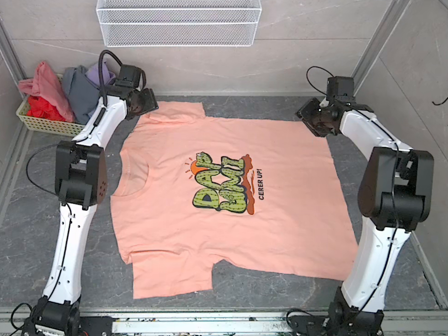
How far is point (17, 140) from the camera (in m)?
1.164
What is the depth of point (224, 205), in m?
0.950
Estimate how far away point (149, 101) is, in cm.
99.4
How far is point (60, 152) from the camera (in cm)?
66.2
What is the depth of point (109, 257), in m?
0.867
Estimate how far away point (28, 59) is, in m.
1.132
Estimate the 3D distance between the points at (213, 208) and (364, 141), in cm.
43.8
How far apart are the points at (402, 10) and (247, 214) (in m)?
0.744
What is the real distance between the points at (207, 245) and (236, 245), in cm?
7.8
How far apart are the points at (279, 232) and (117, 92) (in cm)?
56.8
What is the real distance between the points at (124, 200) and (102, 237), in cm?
11.7
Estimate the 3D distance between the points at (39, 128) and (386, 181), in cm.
96.7
